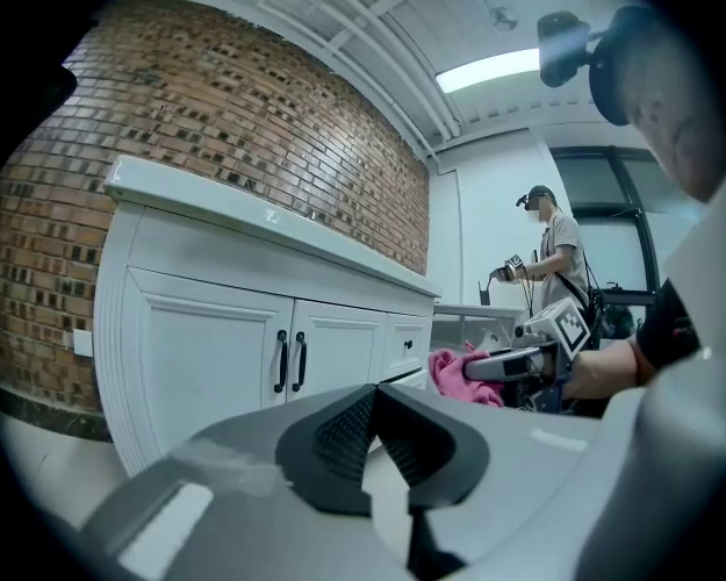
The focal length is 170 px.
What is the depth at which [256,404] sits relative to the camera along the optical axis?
0.268 m

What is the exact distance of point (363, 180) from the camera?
110.4 cm

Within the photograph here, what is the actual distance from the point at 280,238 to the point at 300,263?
67 mm

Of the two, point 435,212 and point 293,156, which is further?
point 435,212

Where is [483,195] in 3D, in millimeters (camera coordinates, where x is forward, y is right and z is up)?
(1417, 1197, 957)

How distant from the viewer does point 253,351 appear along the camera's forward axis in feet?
0.912

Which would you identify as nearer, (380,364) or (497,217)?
(380,364)

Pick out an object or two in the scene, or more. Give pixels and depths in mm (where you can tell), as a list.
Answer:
- person [556, 265]
- cabinet doors [225, 364]: 242 mm

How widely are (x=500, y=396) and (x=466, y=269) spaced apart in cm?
152.3

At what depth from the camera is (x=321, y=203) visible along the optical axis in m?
0.889

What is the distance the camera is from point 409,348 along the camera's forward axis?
614mm

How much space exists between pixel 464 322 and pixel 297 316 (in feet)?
4.680

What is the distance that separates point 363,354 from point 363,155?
1.328 m

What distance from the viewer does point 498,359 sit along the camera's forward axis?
170mm

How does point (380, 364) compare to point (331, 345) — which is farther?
point (380, 364)

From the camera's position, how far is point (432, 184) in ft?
5.998

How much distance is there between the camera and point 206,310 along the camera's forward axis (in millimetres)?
224

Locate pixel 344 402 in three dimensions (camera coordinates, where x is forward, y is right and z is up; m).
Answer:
(0.081, -0.010, -0.057)
